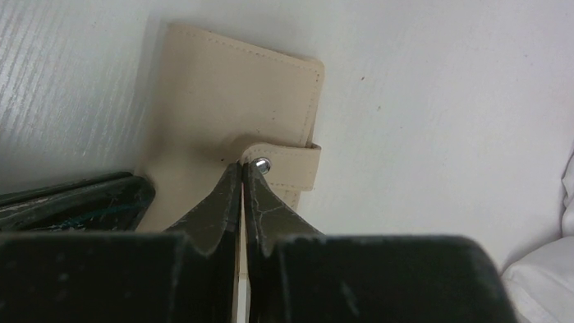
Q: What depth does the camera see the tan card holder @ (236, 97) at, in metres? Format: JSON
A: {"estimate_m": 0.153}
Q: For this frame, decide whether the end effector is aligned with the tan card holder to within 0.04 m. Format: JSON
A: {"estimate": true}
